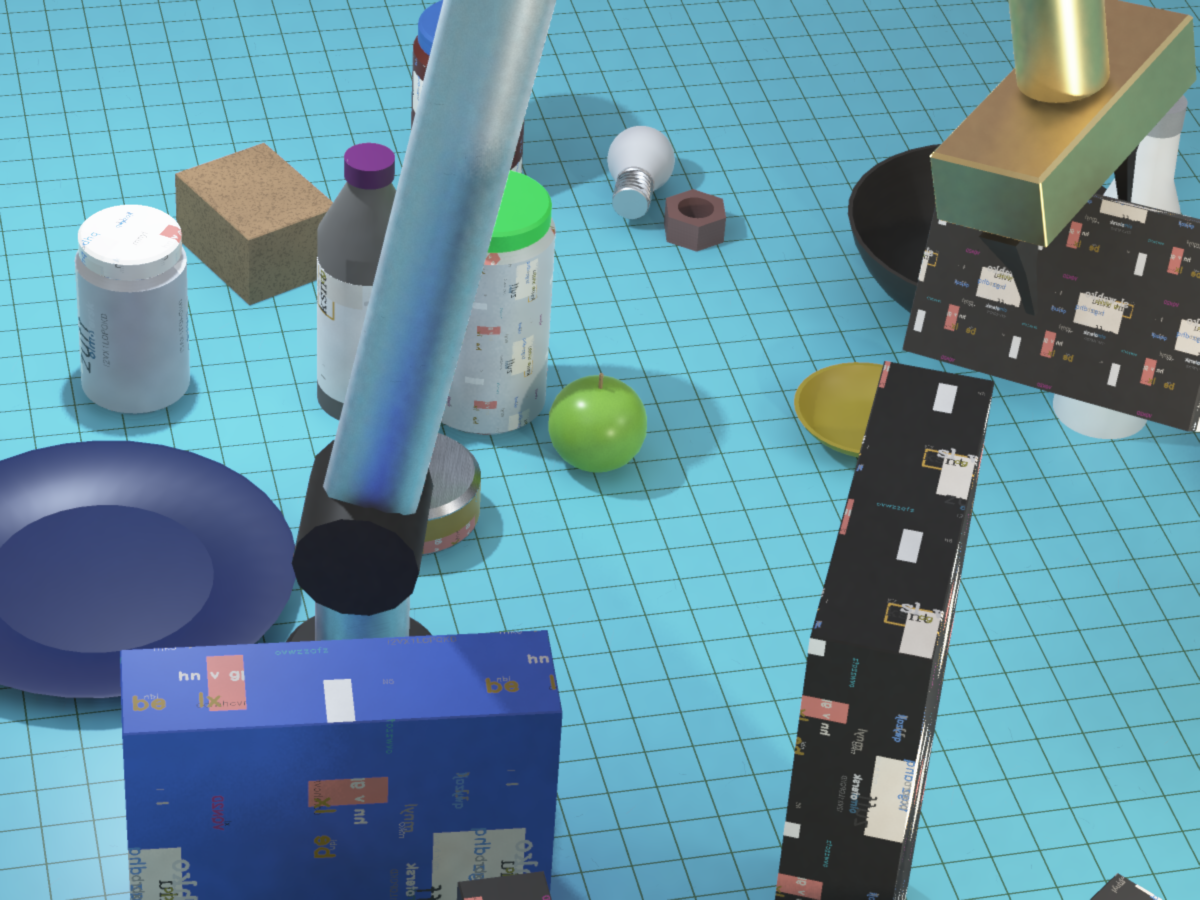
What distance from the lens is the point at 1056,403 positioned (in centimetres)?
200.1

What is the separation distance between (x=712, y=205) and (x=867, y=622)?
83.0 cm

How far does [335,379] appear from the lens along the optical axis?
1939 millimetres

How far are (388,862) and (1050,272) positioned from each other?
0.438 meters

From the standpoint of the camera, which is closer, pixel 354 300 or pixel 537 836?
pixel 537 836

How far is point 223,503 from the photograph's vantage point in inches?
73.68

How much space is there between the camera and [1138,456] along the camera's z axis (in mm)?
1976

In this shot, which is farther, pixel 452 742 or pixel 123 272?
pixel 123 272

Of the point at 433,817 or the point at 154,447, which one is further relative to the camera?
the point at 154,447

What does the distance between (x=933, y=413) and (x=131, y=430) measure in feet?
2.155

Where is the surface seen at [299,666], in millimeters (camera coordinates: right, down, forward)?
(-146, 105, 1547)

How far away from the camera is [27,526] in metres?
1.856

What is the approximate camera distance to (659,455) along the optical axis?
194.9cm

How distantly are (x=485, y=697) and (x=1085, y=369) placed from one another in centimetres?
33.1

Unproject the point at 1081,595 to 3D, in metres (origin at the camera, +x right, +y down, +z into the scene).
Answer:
(0.283, 0.085, 1.870)

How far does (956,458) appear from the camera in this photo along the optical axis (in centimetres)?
142.3

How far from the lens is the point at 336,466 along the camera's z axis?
1.644 metres

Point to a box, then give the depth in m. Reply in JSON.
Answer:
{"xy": [251, 221], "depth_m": 2.026}
